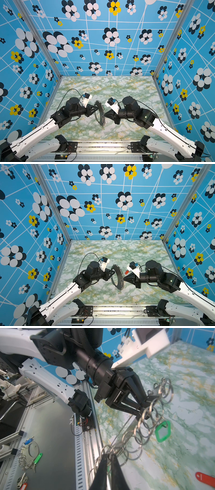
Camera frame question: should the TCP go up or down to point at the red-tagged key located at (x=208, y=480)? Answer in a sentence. Shift down.
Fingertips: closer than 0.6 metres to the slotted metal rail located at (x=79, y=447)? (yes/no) yes
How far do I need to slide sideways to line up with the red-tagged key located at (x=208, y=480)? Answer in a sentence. My estimate is 0.273 metres to the right.
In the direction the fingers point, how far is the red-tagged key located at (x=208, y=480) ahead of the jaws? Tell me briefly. The red-tagged key located at (x=208, y=480): 0.071 metres.
